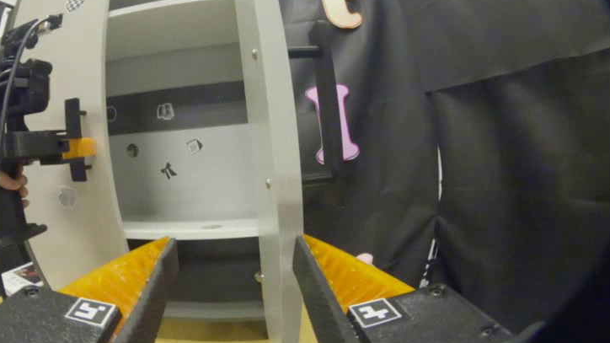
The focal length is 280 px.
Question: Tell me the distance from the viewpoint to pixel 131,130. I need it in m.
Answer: Roughly 0.561 m.

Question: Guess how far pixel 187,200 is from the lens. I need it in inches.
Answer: Roughly 24.7 in.

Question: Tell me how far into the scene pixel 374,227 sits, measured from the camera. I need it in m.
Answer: Roughly 0.999 m.

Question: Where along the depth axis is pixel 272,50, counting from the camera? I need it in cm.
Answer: Roughly 13.2 cm.

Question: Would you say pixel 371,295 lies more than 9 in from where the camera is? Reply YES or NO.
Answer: NO.

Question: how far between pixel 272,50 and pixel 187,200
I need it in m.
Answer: Roughly 0.590 m.

